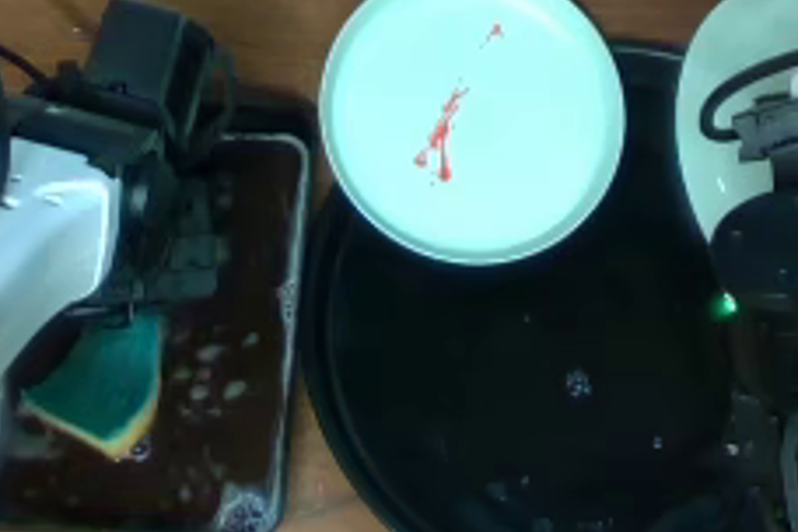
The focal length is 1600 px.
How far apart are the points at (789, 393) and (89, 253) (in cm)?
27.4
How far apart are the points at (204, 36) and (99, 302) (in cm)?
16.2
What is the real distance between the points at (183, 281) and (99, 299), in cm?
4.5
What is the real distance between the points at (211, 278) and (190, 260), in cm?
1.5
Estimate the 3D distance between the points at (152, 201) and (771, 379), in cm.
26.5
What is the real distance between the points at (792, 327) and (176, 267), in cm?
37.7
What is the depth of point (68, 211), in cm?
61.4
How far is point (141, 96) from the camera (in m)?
0.73
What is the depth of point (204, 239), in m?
0.85
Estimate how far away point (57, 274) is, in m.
0.62
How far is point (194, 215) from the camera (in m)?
0.85
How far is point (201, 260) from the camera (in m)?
0.85
